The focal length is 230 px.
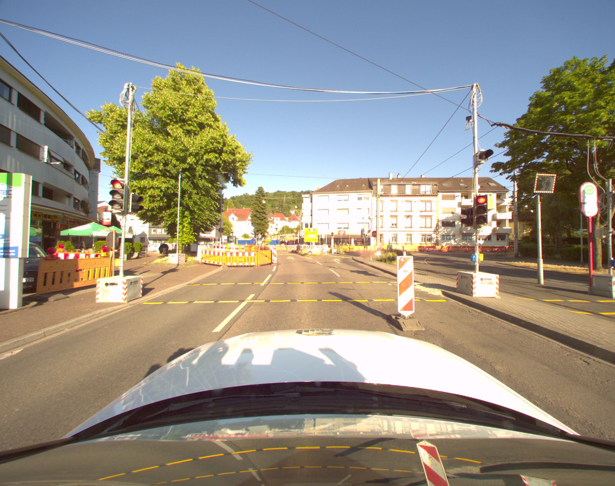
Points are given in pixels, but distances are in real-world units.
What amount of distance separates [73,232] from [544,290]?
25.7 m

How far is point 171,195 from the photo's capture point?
18.0 m

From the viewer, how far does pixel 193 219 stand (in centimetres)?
1697

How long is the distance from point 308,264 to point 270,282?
813cm

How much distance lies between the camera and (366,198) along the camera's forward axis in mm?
52473

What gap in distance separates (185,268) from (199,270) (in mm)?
883

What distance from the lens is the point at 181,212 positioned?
16.0 metres

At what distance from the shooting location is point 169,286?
8.59 metres

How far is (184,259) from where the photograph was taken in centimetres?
1515

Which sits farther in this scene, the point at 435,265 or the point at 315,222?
the point at 315,222

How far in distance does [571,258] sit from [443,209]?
2767 cm

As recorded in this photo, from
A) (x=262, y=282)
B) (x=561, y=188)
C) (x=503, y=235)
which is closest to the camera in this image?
(x=262, y=282)

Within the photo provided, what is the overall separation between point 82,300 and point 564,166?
78.2ft

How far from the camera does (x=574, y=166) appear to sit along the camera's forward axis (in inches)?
533

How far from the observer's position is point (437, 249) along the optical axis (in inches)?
1598

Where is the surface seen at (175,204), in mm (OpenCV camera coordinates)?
(-9604, -2591, 16269)

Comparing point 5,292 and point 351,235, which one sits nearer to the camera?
point 5,292

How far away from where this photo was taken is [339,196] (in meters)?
49.2

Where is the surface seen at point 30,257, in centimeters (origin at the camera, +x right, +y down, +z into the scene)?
(-658, 37, 539)

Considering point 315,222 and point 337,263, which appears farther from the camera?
point 315,222

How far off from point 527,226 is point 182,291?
71.3m

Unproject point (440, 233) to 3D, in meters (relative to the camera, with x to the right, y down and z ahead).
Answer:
(26.12, -1.62, 46.72)

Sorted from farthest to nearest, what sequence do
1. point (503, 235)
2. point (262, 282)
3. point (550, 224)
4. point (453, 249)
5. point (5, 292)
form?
1. point (503, 235)
2. point (453, 249)
3. point (550, 224)
4. point (262, 282)
5. point (5, 292)
